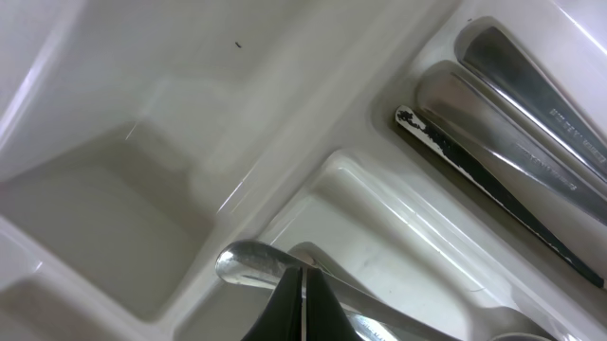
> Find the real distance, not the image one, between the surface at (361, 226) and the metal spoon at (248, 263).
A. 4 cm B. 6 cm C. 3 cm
B. 6 cm
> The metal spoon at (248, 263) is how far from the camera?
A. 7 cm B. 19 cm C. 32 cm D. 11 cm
D. 11 cm
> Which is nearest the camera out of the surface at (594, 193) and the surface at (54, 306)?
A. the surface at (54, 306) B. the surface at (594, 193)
B. the surface at (594, 193)
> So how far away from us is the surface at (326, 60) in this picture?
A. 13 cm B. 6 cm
A. 13 cm
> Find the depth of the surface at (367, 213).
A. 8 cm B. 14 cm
B. 14 cm
